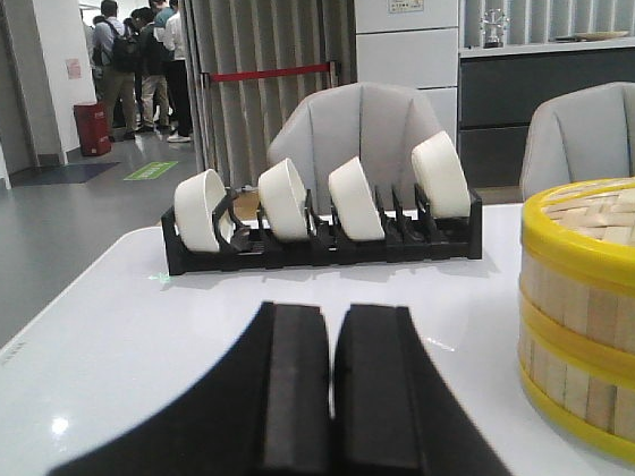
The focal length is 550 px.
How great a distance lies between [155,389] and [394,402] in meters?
0.432

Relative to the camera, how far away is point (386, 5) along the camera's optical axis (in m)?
3.029

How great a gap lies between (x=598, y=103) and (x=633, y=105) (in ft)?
0.220

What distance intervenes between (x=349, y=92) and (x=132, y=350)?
1153 mm

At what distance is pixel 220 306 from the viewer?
62.9cm

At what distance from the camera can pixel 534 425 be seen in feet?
1.324

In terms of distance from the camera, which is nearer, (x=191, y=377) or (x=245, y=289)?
(x=191, y=377)

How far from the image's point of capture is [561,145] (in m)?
1.034

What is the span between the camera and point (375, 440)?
82mm

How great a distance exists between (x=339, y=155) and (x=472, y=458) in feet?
4.889

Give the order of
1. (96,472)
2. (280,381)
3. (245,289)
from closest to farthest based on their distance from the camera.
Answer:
(96,472) → (280,381) → (245,289)

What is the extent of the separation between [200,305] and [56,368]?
159mm

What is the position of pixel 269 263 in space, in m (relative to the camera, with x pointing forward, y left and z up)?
(0.718, 0.062, -0.033)

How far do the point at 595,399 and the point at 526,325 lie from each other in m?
0.075

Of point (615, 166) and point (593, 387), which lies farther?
point (615, 166)

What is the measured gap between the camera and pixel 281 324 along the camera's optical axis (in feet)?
0.370

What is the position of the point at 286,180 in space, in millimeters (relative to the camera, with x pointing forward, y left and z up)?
(713, 40, 74)

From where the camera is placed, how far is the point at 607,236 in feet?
1.154

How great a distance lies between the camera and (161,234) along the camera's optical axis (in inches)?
35.12

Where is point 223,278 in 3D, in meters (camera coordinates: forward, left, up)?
(0.705, 0.117, -0.050)

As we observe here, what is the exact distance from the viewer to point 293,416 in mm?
88

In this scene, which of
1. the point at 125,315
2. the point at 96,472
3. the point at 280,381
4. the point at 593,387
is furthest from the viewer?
the point at 125,315
